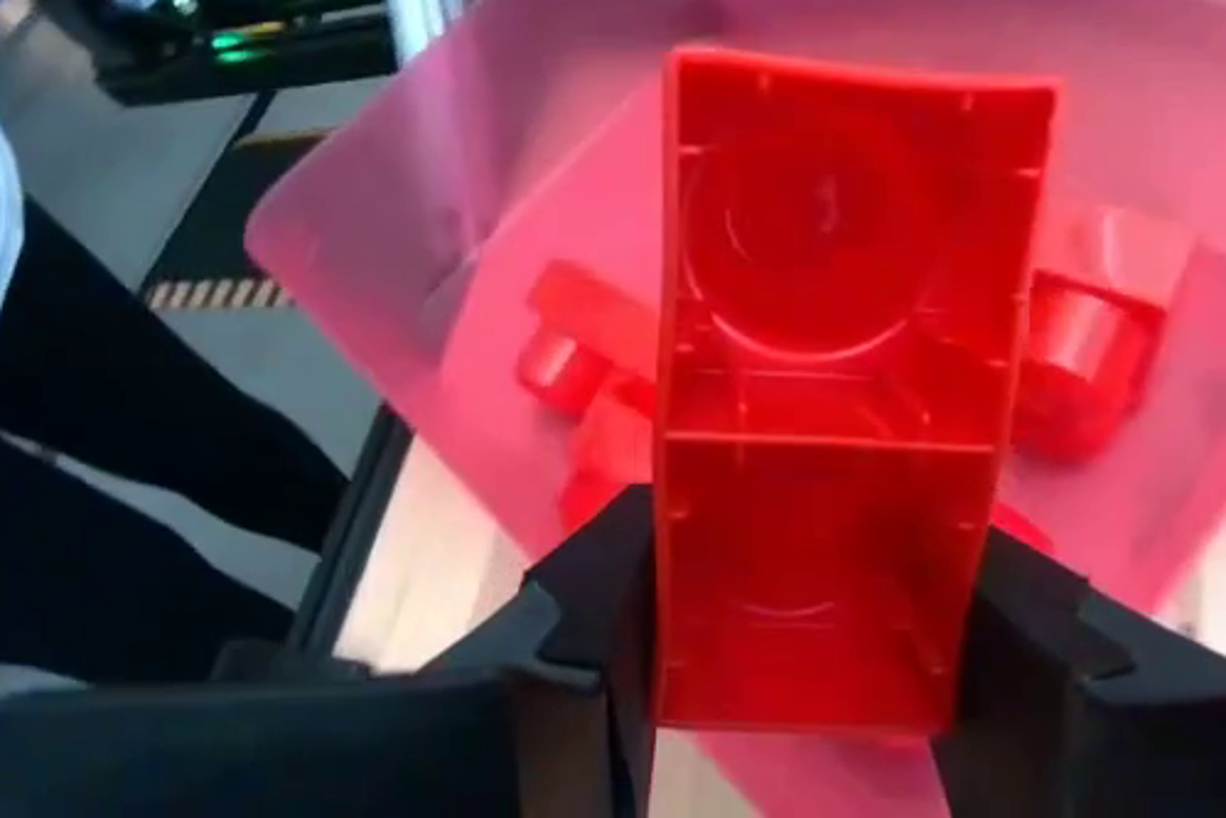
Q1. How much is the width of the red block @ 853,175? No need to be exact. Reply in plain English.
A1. The red block @ 853,175: about 31 mm.

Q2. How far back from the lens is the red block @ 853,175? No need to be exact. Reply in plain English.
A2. I'd estimate 68 mm.

